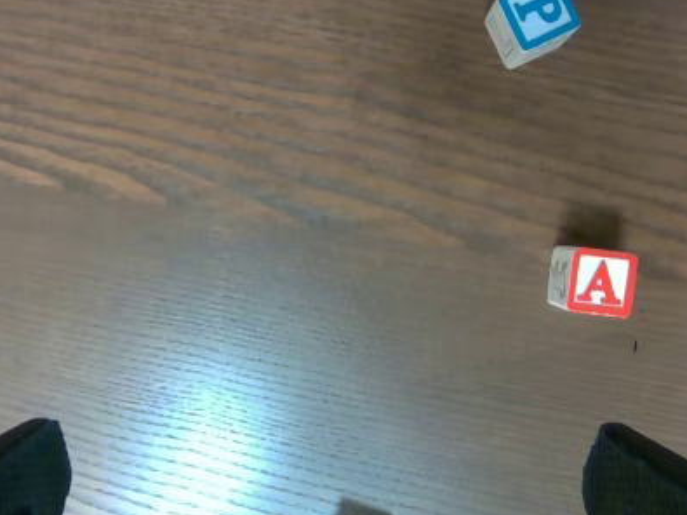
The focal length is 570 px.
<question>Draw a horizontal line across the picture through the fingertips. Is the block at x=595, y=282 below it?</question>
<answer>No.</answer>
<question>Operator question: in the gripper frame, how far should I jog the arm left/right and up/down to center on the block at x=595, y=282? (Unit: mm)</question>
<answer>Shift 127 millimetres to the right and 55 millimetres down.</answer>
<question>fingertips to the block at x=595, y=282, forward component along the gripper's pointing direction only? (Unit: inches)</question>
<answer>I'd say 6.2 inches.</answer>
